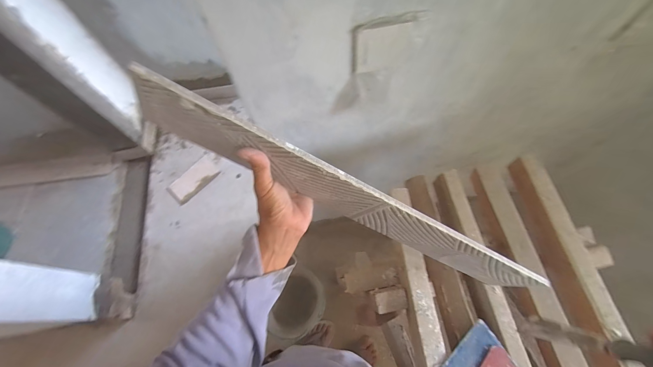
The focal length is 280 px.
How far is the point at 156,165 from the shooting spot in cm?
156.7

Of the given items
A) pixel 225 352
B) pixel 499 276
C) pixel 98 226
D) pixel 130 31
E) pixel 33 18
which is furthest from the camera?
pixel 98 226

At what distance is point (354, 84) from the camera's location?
0.527 m

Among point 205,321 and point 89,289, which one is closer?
point 205,321

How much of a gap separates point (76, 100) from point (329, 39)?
1.295m

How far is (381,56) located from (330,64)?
0.288ft

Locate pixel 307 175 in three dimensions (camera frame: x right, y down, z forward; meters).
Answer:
(-0.023, -0.010, 0.341)

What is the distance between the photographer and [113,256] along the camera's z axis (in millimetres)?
1387

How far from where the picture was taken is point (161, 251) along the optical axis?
1372 millimetres

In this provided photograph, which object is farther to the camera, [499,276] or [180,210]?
[180,210]

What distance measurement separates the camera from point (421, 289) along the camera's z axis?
505 mm

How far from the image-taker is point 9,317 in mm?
787

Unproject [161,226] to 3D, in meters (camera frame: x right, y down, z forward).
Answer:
(-0.824, 0.213, 1.417)

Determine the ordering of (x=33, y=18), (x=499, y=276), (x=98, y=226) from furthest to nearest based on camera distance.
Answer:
(x=98, y=226), (x=33, y=18), (x=499, y=276)

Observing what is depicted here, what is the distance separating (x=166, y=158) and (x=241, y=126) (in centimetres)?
152.4

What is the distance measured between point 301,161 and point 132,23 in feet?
4.787

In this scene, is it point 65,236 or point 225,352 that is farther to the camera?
point 65,236

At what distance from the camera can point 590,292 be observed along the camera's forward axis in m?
0.485

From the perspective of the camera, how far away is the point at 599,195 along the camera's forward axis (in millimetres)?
1012

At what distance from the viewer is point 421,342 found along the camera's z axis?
47.0cm

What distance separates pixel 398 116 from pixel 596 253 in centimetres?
46.2

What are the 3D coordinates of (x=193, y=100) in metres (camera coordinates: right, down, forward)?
(-0.129, -0.080, 0.275)

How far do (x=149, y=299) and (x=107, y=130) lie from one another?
32.50 inches
